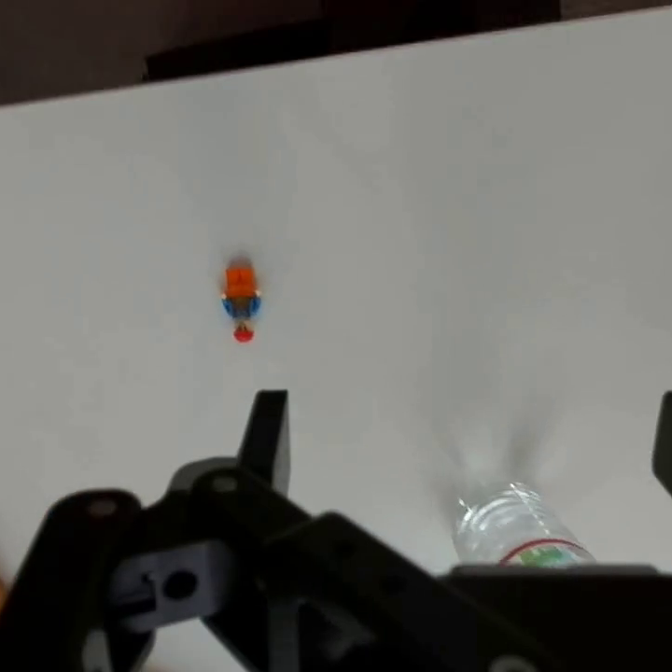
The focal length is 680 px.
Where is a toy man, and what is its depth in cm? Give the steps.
Pixel: (241, 299)
Edges: (241, 264), (241, 342)
Span in the image = 342 - 264 = 78 px
Actual span ≈ 4.7 cm
Depth = focal length · actual span / span in the image = 680 · 4.7 / 78 = 41.0 cm
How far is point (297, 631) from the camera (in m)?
0.097
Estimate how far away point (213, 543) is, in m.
0.107
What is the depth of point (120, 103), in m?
0.401
